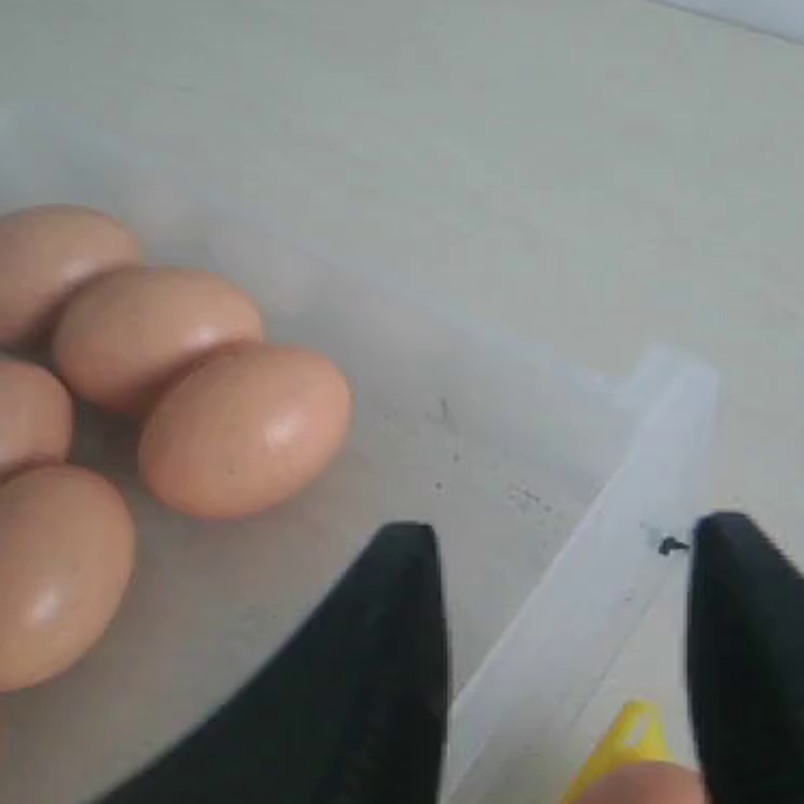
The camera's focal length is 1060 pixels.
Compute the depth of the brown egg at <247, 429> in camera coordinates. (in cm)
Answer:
27.7 centimeters
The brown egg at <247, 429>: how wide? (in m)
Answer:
0.057 meters
